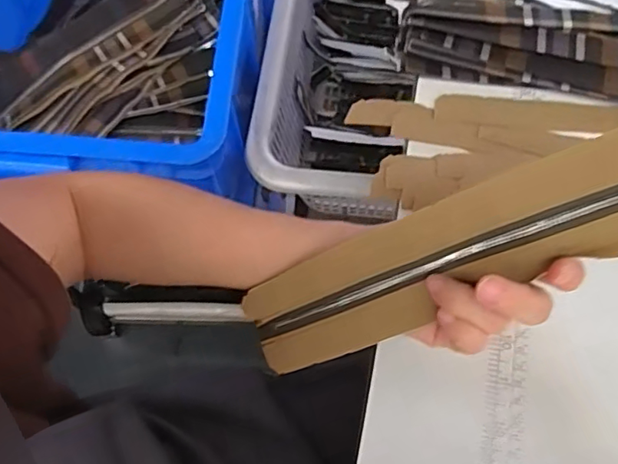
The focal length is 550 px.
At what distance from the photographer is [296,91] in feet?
2.01

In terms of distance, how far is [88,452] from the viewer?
0.852 feet

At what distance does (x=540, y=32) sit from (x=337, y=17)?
34.0 centimetres

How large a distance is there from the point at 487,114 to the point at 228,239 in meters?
0.20

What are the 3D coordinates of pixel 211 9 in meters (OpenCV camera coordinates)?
(-0.099, -0.225, 0.592)

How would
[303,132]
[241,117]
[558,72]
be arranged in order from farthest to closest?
[303,132]
[241,117]
[558,72]

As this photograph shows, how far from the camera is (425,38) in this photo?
39.2 centimetres

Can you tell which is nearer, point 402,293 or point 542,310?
point 542,310

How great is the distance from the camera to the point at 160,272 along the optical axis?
0.34 m

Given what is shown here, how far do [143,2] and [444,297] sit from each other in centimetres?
46.2

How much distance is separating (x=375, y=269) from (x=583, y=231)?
101 mm

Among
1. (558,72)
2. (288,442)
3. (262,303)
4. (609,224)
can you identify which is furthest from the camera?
(288,442)

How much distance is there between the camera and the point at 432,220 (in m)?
0.28

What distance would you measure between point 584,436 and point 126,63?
1.657ft

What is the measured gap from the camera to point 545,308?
0.26 meters

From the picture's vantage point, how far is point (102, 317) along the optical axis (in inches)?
37.67

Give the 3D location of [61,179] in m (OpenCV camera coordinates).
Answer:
(-0.152, -0.031, 0.348)

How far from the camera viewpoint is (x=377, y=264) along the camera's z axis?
0.29 metres

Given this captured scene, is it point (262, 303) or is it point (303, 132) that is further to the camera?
point (303, 132)

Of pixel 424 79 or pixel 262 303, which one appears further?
pixel 424 79

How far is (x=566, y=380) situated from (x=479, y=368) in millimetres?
52

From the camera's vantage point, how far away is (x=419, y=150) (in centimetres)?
37.8

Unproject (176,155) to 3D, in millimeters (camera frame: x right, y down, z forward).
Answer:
(-104, -58, 443)
